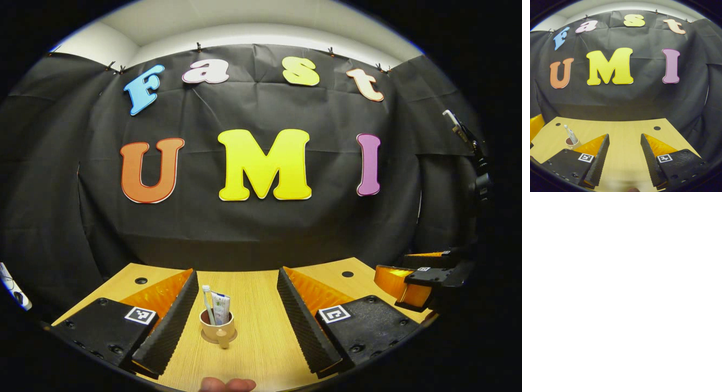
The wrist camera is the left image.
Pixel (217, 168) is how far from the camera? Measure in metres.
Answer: 0.590
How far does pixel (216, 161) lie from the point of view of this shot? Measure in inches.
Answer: 23.2
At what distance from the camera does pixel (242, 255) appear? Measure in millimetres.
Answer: 571
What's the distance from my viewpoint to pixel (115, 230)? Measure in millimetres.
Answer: 493
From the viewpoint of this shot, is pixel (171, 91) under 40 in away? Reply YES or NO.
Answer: YES
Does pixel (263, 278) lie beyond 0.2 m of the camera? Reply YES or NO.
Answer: YES
